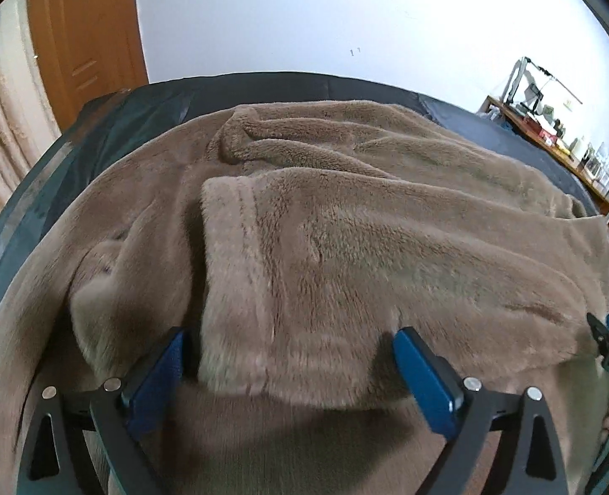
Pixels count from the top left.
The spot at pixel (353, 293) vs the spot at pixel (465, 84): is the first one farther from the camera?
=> Nope
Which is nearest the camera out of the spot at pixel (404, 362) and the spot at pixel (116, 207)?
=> spot at pixel (404, 362)
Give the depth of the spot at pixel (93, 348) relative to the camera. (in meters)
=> 0.077
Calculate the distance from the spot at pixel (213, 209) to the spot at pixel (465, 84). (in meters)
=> 1.657
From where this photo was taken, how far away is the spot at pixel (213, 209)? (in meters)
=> 0.114
